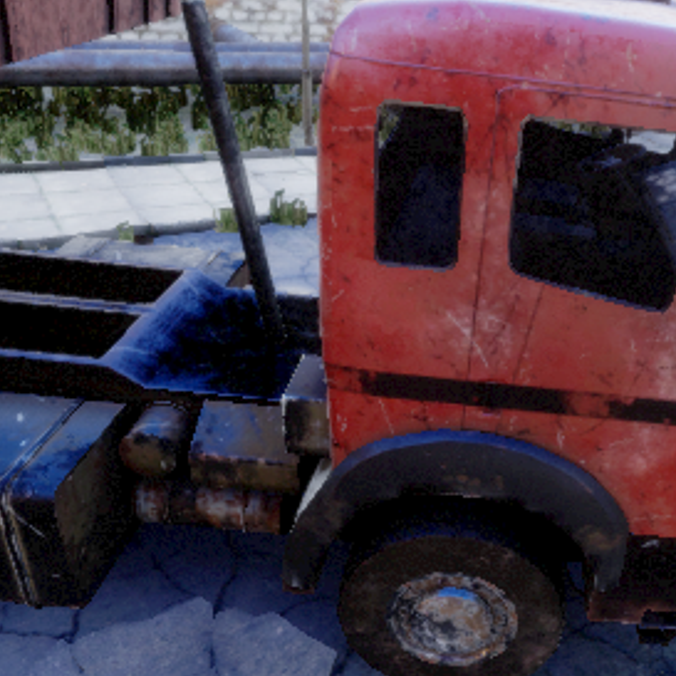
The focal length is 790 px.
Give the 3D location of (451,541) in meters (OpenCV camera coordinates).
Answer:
(0.60, 1.06, 4.01)

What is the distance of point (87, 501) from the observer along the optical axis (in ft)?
14.8

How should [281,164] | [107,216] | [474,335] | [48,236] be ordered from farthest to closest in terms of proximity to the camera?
[281,164] > [107,216] > [48,236] > [474,335]

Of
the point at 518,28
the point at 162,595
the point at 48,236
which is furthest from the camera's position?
the point at 48,236

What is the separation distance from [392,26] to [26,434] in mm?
2878

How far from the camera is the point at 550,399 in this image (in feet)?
11.2

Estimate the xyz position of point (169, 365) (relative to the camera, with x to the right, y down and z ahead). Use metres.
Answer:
(-0.93, 0.18, 5.01)

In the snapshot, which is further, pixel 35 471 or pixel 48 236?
pixel 48 236

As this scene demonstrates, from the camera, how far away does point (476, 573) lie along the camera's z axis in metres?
4.07

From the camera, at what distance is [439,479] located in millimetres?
3668

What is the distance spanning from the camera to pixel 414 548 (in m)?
4.08

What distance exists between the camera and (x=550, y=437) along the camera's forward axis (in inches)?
138

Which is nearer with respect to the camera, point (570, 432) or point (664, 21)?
point (664, 21)

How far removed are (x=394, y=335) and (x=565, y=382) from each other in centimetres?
77

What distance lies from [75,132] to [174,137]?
1.57 m

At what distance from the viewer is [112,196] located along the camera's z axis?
12513 millimetres

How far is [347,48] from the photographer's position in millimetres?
3022

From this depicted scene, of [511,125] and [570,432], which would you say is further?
[570,432]

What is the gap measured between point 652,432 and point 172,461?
2.61 metres

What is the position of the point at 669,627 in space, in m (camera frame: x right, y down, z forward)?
(1.77, 1.56, 3.87)

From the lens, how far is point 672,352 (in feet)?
10.4

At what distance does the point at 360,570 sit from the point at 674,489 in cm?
172

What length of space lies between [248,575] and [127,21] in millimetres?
3608
